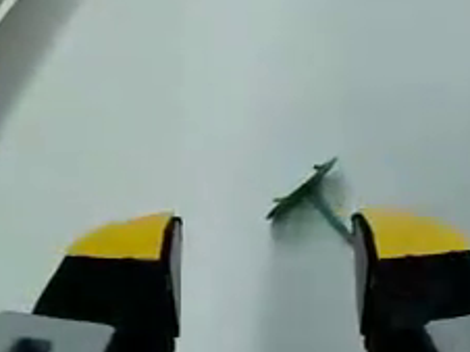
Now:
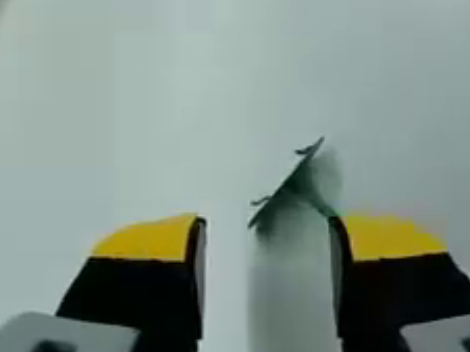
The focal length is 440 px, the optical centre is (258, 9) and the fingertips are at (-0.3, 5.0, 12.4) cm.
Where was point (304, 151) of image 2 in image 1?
[320, 166]
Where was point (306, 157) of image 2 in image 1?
[320, 172]
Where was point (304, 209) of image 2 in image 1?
[315, 214]
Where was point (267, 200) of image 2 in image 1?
[283, 202]
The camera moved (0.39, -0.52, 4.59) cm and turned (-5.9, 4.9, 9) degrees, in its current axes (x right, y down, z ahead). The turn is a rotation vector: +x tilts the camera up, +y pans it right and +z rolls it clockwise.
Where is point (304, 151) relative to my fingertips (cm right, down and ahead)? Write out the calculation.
Match in image 1: (320, 166)
Lens distortion: small
Corrected for the turn = (320, 166) rotated by (5.9, -4.9, -9) degrees = (300, 107)
Disparity in y = 107 - 151 = -44 px
Pixels from centre = 107 - 9 = 98 px
Depth = (focal length × move down - pixels from centre × move ahead) / disparity = (440 × (-0.52) - 98 × 4.59) / (-44) = (-228.8 - 449.82) / (-44) = -678.62 / (-44) = 15.4 cm
Right of the camera ≈ 1.7 cm
Down from the camera ≈ 5.2 cm
Offset = (right, down, depth) - fingertips = (1.7, 5.2, 15.4) - (-0.3, 5.0, 12.4) = (2.0, 0.2, 3.0) cm
If I closed now, would that point be between the fingertips? no
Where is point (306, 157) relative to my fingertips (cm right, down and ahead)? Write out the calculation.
Match in image 1: (320, 172)
Lens distortion: large, but it has little effect on this depth
Corrected for the turn = (320, 172) rotated by (5.9, -4.9, -9) degrees = (301, 113)
Disparity in y = 113 - 157 = -44 px
Pixels from centre = 113 - 9 = 104 px
Depth = (focal length × move down - pixels from centre × move ahead) / disparity = (440 × (-0.52) - 104 × 4.59) / (-44) = (-228.8 - 477.36) / (-44) = -706.16 / (-44) = 16.0 cm
Right of the camera ≈ 1.8 cm
Down from the camera ≈ 5.6 cm
Offset = (right, down, depth) - fingertips = (1.8, 5.6, 16.0) - (-0.3, 5.0, 12.4) = (2.1, 0.6, 3.6) cm
If I closed now, would that point be between the fingertips? no
